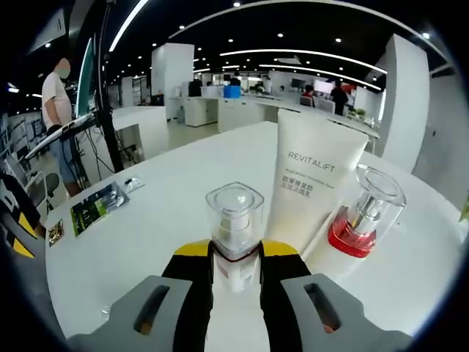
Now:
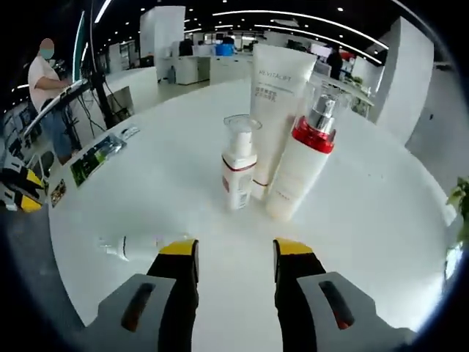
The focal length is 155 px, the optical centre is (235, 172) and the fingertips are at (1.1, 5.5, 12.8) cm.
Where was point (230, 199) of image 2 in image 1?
[231, 284]
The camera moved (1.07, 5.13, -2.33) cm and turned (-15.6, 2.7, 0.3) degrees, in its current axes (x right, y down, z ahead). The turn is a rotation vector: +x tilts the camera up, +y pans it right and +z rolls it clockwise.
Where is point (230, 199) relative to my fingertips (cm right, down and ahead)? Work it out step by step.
Same point in image 1: (231, 284)
Lens distortion: too large to triangulate
Estimated depth ~ 17.6 cm
Right of the camera = (x - centre x) * depth / focal length = (230 - 235) * 17.6 / 155 = -0.6 cm
Down from the camera = (y - centre y) * depth / focal length = (199 - 172) * 17.6 / 155 = 3.1 cm
From the fingertips = (right, down, depth) - fingertips = (-0.6, 3.1, 17.6) - (1.1, 5.5, 12.8) = (-1.7, -2.4, 4.8) cm
Is that point where the fingertips would close? no
